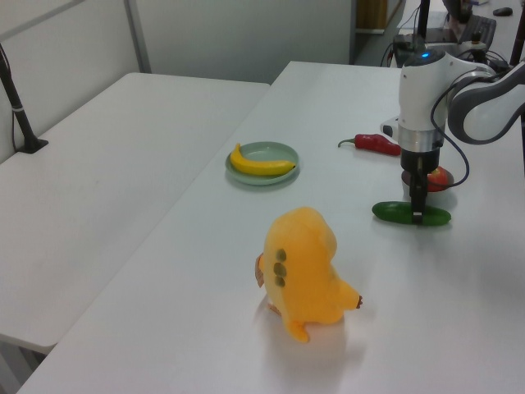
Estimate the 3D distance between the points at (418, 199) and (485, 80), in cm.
26.0
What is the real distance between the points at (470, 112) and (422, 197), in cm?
22.4
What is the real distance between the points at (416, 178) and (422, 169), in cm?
2.4
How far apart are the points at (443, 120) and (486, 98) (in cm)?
13.7
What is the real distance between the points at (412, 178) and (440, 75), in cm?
23.4
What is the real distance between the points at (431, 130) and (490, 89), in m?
0.148
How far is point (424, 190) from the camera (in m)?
0.984
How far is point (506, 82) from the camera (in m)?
0.794
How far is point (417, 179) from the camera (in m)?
1.007
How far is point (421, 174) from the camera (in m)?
0.999
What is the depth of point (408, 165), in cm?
100.1
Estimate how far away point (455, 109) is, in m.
0.836
